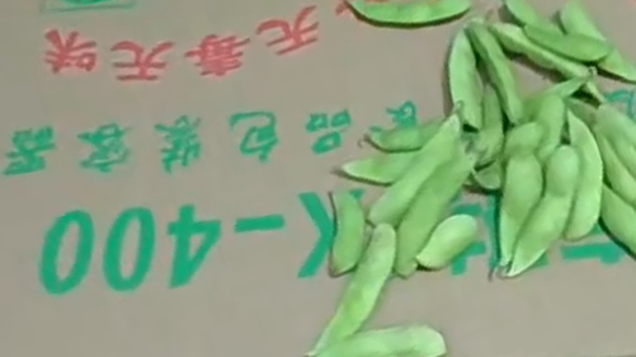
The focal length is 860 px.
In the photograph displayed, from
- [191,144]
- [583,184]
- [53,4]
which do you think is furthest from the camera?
[53,4]

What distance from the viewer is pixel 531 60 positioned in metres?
0.347

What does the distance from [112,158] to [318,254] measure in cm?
9.7

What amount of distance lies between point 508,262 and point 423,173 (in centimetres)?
4.6

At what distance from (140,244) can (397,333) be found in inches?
4.27

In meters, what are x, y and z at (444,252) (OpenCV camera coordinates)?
(0.047, 0.027, 0.312)

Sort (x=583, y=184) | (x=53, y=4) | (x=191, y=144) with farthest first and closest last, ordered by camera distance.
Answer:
(x=53, y=4), (x=191, y=144), (x=583, y=184)

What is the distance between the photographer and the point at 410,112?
0.353 metres

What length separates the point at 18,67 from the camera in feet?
1.301

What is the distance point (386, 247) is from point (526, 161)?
0.203ft

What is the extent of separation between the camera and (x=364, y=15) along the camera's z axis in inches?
14.86

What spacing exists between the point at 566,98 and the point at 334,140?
9.5cm

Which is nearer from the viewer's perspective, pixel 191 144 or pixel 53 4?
pixel 191 144

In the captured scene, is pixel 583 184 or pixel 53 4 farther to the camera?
pixel 53 4

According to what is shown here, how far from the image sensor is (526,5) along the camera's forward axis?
362mm

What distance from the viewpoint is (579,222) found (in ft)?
1.015

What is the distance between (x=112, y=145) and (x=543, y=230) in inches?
7.04

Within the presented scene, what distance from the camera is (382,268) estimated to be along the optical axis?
0.312 meters

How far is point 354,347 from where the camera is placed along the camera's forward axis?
297 mm

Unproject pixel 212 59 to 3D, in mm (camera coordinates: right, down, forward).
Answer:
(-44, -51, 382)

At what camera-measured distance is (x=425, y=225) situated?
1.035 feet

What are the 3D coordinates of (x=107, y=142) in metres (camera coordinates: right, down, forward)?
(-0.084, -0.014, 0.367)
